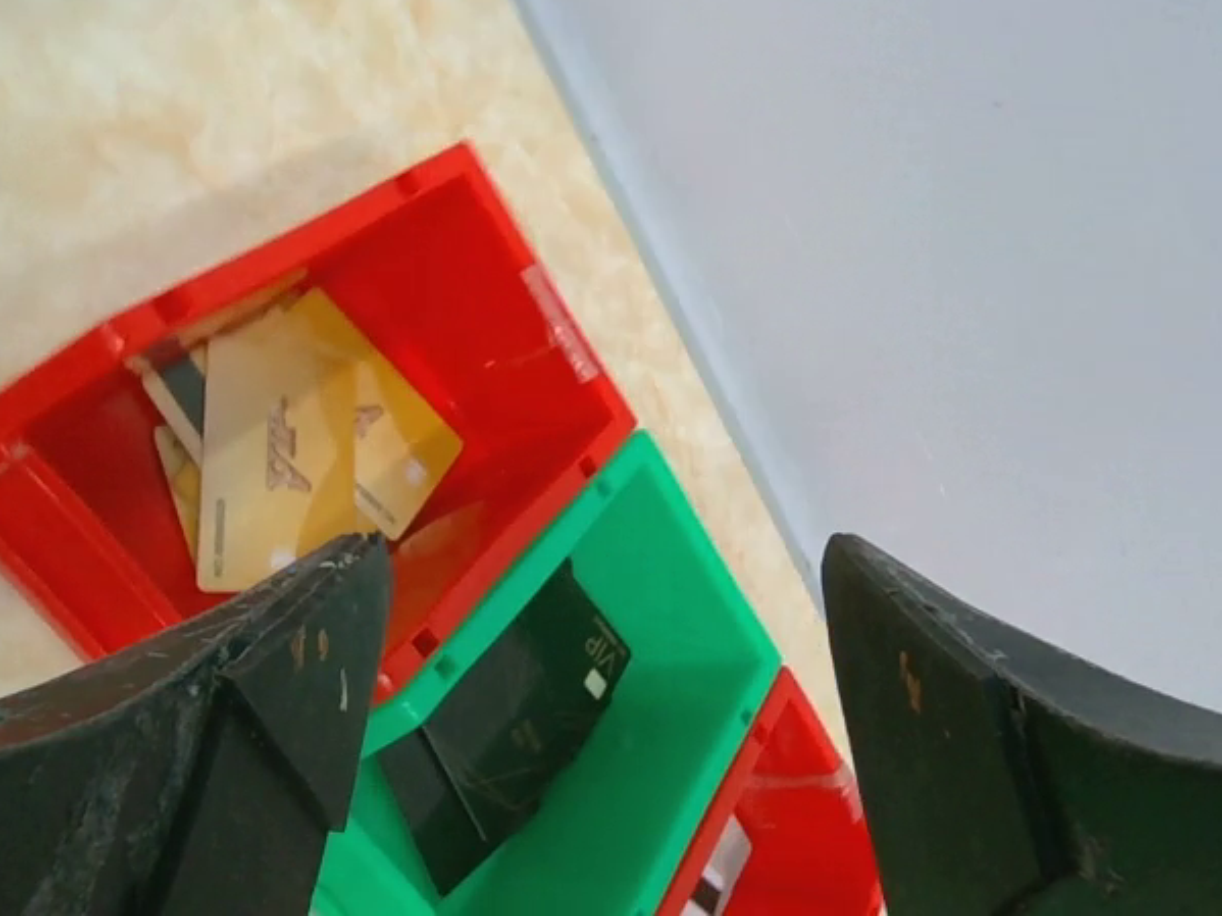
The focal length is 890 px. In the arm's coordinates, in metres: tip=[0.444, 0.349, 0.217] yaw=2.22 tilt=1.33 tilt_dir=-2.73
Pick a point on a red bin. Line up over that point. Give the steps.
Red bin: at (35, 468)
Where the gripper would land: (171, 649)
Offset right in the picture: about -0.056 m
Offset up in the picture: about 0.035 m
Picture right, in the arm's axes = (cos(yaw), sin(yaw)) = (cos(2.22), sin(2.22)) = (-0.605, 0.797)
Picture up, in the arm's axes = (-sin(yaw), cos(yaw)) = (-0.797, -0.605)
Move = offset right * picture right + offset up * picture up = -0.056 * (-0.605, 0.797) + 0.035 * (-0.797, -0.605) = (0.006, -0.066) m
New position = tip + move = (0.444, 0.349) + (0.006, -0.066) = (0.450, 0.283) m
Distance to move = sqrt(0.006^2 + (-0.066)^2) = 0.066 m
Lined up before moving (within 0.02 m)? 0.066 >= 0.02, so no
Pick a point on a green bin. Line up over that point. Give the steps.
Green bin: at (588, 859)
Where the gripper would land: (171, 649)
Offset right in the picture: about 0.138 m
Offset up in the picture: about -0.065 m
Picture right, in the arm's axes = (cos(yaw), sin(yaw)) = (cos(2.22), sin(2.22)) = (-0.605, 0.797)
Picture up, in the arm's axes = (-sin(yaw), cos(yaw)) = (-0.797, -0.605)
Move = offset right * picture right + offset up * picture up = 0.138 * (-0.605, 0.797) + (-0.065) * (-0.797, -0.605) = (-0.032, 0.149) m
New position = tip + move = (0.444, 0.349) + (-0.032, 0.149) = (0.412, 0.498) m
Distance to move = sqrt((-0.032)^2 + 0.149^2) = 0.152 m
Lined up before moving (within 0.02 m)? 0.152 >= 0.02, so no
